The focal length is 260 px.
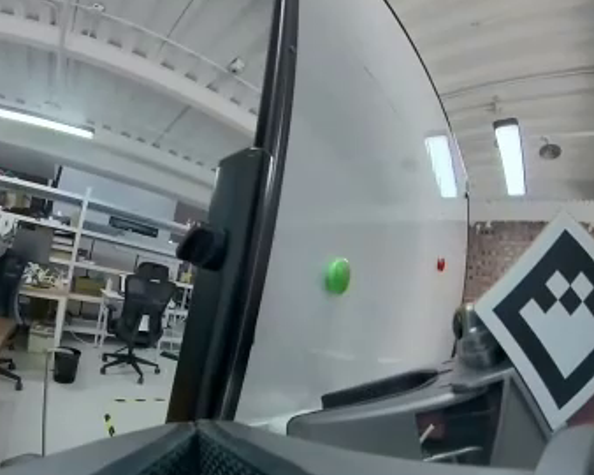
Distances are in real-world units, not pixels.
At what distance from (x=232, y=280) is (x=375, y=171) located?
255 mm

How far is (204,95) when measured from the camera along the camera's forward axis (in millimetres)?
2684

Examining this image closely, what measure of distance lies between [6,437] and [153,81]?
3330 mm

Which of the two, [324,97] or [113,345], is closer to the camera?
[324,97]

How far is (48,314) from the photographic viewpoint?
7.451 feet

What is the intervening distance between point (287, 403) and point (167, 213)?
5306 millimetres

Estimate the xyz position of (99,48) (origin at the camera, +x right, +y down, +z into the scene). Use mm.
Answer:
(-1646, -1936, 1850)

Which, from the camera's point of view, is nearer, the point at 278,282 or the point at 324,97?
the point at 278,282

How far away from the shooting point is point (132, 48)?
2070mm

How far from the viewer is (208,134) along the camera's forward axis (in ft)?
12.185

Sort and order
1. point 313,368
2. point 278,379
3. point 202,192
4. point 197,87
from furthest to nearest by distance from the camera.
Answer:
point 202,192, point 197,87, point 313,368, point 278,379

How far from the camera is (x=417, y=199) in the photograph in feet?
1.635

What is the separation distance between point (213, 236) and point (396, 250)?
1.020 ft

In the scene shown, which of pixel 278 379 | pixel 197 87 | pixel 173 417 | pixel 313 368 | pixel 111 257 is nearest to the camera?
pixel 173 417

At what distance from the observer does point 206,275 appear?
158 mm

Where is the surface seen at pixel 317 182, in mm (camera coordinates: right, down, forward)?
(18, -47, 240)

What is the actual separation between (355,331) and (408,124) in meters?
0.391

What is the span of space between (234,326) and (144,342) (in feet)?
9.673

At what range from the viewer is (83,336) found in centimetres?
267.0

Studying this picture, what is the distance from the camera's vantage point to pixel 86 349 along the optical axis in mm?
2401

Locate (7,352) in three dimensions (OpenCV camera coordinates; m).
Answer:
(-2.907, 1.124, 1.460)

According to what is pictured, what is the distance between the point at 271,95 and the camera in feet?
0.693

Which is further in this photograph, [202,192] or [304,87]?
[202,192]
